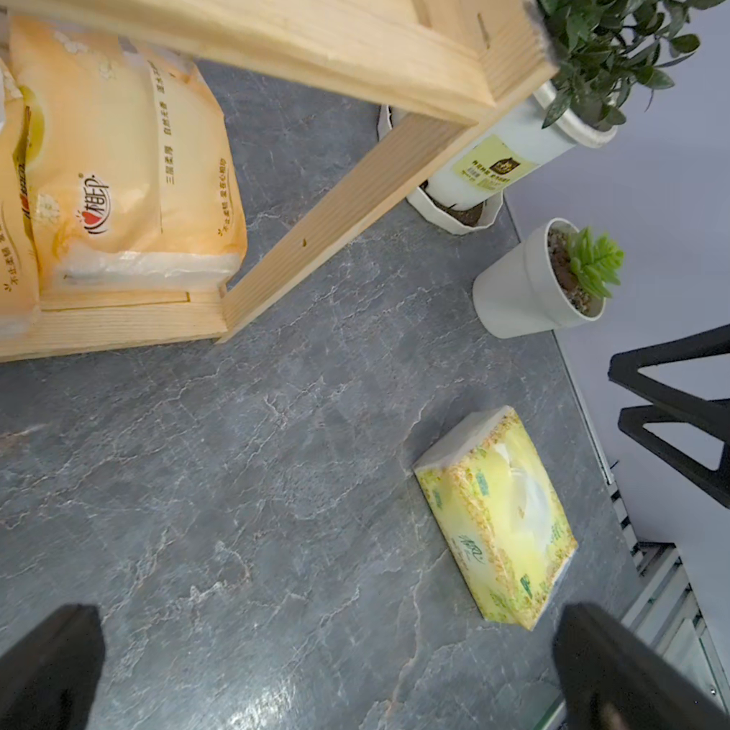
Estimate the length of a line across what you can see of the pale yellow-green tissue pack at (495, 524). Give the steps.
Physical size: about 9.3 cm
Edge pixels: (448, 546), (557, 496)
Size in the image = sqrt((557 - 448)^2 + (546 - 496)^2) = 120 px
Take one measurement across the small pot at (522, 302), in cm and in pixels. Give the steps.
Physical size: about 7.6 cm
Edge pixels: (516, 245), (550, 329)
Size in the image = sqrt((550 - 516)^2 + (329 - 245)^2) = 91 px
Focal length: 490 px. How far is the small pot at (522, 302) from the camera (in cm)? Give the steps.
Distance = focal length * physical size / size in the image = 490 * 7.6 / 91 = 40.9 cm
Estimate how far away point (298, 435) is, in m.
0.322
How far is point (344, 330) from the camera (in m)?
0.369
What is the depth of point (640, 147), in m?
0.521
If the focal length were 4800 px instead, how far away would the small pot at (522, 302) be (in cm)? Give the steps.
Distance = focal length * physical size / size in the image = 4800 * 7.6 / 91 = 400.9 cm
